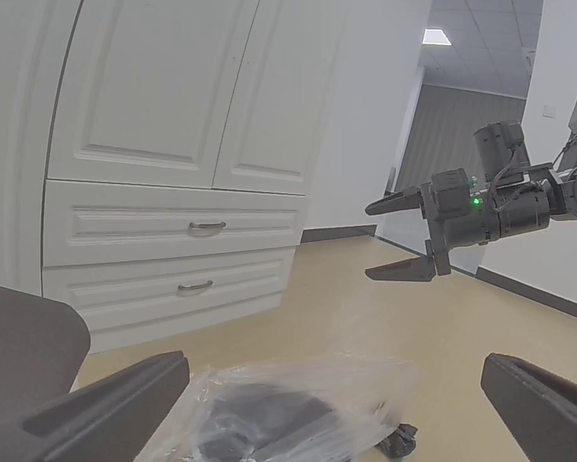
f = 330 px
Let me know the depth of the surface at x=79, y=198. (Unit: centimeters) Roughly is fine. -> Approx. 61 centimeters.
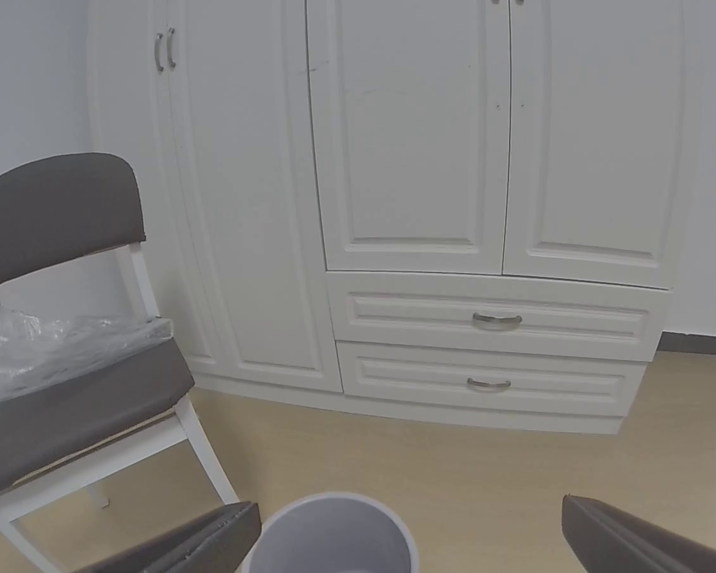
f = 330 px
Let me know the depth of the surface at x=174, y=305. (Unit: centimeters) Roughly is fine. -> Approx. 101 centimeters.
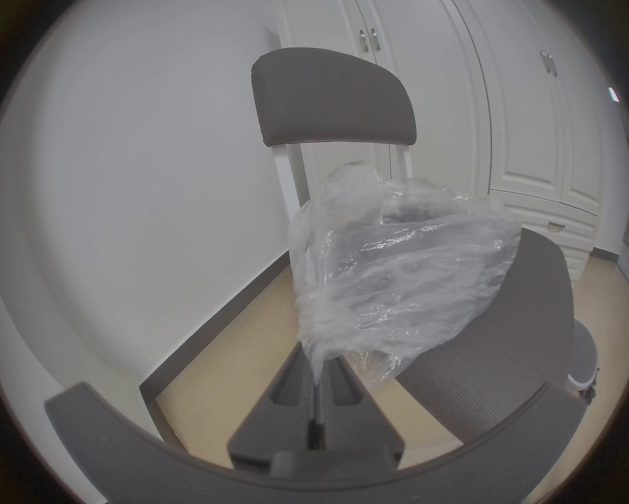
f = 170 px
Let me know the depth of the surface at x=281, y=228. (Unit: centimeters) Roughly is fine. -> Approx. 99 centimeters.
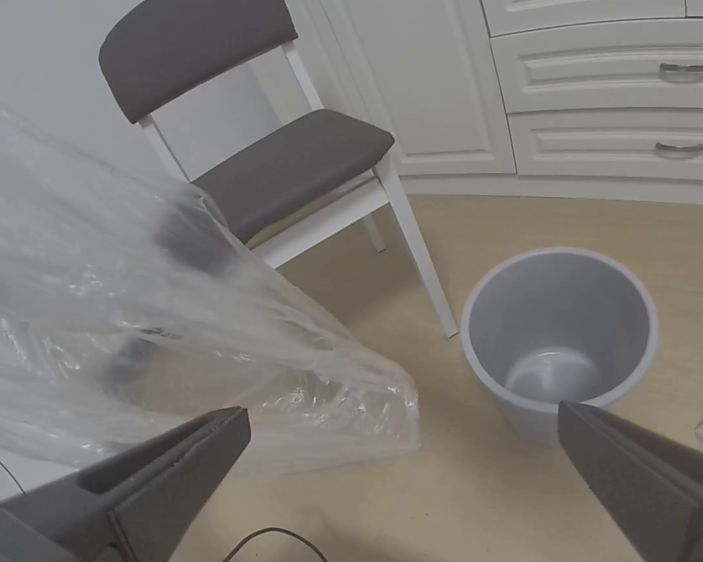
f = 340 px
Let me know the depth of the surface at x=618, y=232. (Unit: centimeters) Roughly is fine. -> Approx. 62 centimeters.
